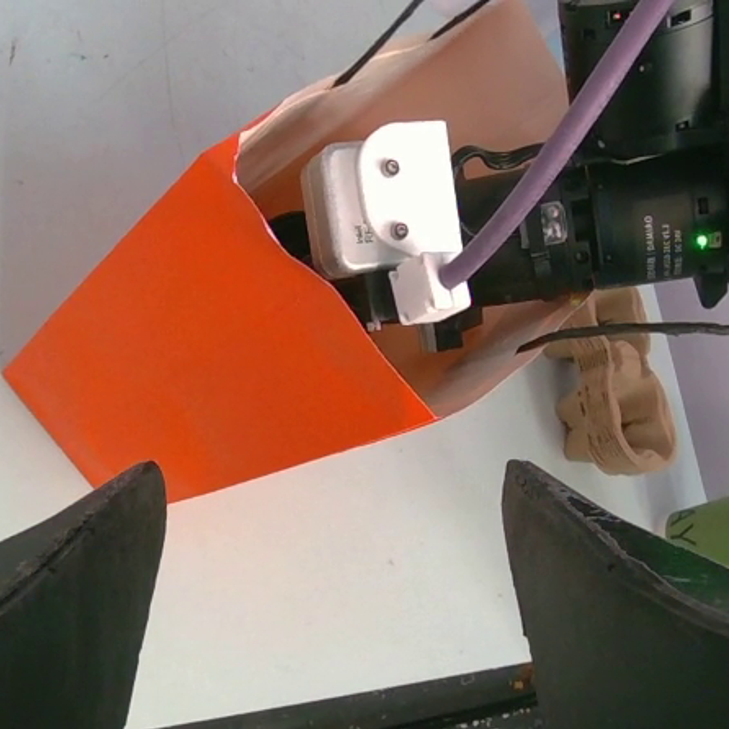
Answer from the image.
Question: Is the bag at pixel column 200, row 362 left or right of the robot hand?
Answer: left

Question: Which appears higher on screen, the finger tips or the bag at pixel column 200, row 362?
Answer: the bag at pixel column 200, row 362

